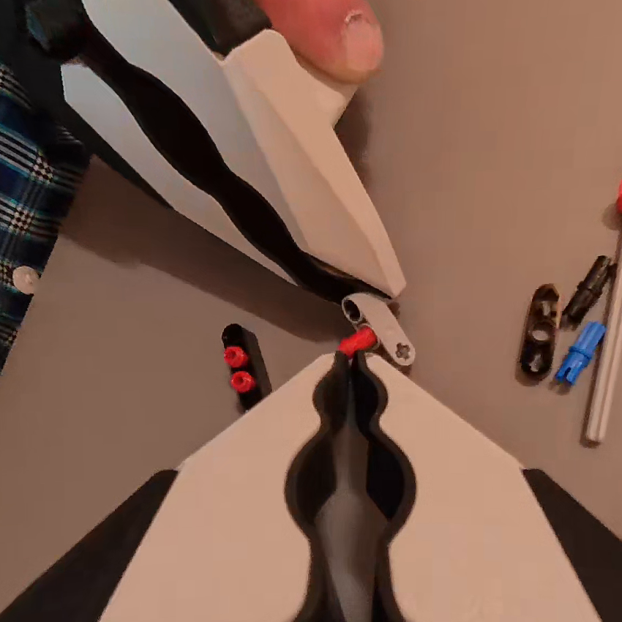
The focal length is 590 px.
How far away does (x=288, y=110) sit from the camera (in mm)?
134

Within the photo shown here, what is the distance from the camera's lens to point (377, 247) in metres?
0.147

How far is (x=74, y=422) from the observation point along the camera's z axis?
20.3cm

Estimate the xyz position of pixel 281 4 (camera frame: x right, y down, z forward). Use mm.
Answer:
(-6, -64, 144)

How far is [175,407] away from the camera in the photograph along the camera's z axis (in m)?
0.187

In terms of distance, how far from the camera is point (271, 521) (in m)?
0.081

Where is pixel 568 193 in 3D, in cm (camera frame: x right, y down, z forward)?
(6.6, -2.8, 15.4)

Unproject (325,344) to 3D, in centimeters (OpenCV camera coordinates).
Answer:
(0.5, 1.2, 17.0)

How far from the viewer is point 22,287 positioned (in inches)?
8.93

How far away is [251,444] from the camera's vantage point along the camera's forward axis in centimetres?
9.9

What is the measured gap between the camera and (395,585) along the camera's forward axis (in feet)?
0.228

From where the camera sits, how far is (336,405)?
0.398ft
